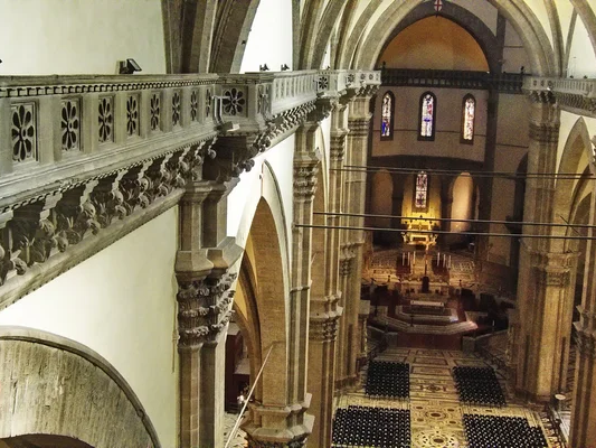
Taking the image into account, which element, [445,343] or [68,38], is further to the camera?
[445,343]

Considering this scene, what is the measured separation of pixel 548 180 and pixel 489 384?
6.98 meters

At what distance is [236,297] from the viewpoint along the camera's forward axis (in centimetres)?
1638

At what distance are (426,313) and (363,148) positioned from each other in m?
9.94

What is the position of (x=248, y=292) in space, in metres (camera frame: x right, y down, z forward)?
(-0.91, 1.27, 15.36)

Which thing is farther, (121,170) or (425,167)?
(425,167)

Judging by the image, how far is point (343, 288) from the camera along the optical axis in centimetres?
2476

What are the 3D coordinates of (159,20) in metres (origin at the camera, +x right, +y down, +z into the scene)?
(-1.18, -1.72, 7.07)

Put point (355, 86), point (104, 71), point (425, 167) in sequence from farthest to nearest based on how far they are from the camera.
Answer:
point (425, 167) > point (355, 86) > point (104, 71)

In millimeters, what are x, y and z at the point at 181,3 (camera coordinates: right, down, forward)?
(-1030, -1945, 7381)

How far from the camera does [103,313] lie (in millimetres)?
5813

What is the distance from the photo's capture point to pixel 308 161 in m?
14.8

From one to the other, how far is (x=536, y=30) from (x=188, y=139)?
64.8ft

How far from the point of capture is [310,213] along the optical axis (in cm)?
1552

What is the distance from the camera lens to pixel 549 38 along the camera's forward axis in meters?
23.8

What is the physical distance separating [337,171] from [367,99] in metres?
4.98

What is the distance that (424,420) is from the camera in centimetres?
2443

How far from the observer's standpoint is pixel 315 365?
63.1 ft

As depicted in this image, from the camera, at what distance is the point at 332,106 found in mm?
15135

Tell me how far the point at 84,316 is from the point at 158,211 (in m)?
1.45

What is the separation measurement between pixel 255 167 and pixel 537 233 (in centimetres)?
1599

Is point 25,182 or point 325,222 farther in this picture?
point 325,222

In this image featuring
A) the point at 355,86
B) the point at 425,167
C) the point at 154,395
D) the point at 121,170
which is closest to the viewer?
the point at 121,170
